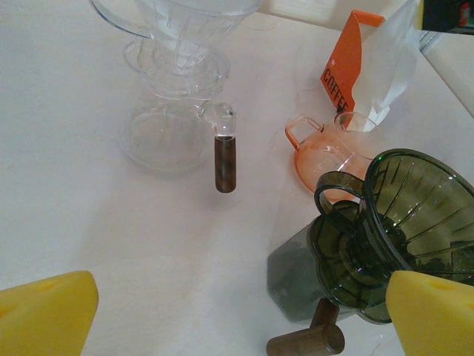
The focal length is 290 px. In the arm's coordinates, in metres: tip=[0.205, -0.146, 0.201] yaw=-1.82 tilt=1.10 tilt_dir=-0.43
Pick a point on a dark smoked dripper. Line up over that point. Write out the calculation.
Dark smoked dripper: at (418, 222)
Spot straight below the gripper: (167, 345)
Gap right in the picture ≈ 0.164 m
Gap up in the picture ≈ 0.075 m
Picture right, in the arm's axes = (cos(yaw), sin(yaw)) = (cos(-1.82), sin(-1.82)) = (-0.247, -0.969)
Picture up, in the arm's axes = (-sin(yaw), cos(yaw)) = (0.969, -0.247)
Move = gap right × picture right + gap up × picture up = 0.164 × (-0.247, -0.969) + 0.075 × (0.969, -0.247) = (0.032, -0.177) m
Target = tip + move = (0.205, -0.146) + (0.032, -0.177) = (0.237, -0.323) m
Distance to move = √(0.032² + (-0.177)²) = 0.180 m
Lined up already (within 0.02 m)? 0.180 ≥ 0.02, so no
